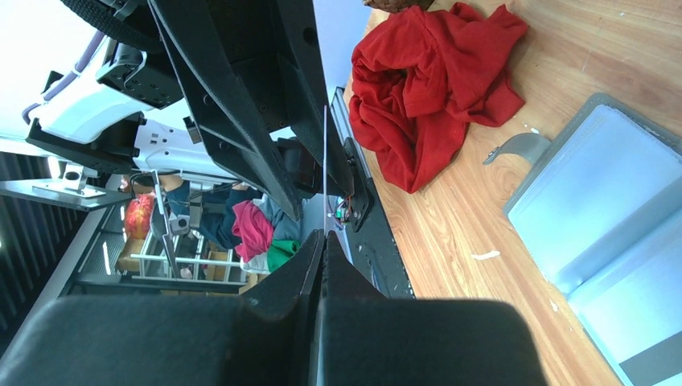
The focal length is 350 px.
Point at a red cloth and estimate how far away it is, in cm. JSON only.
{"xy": [252, 228], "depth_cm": 96.3}
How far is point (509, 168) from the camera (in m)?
0.277
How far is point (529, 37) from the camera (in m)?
0.275
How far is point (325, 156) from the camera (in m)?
0.170
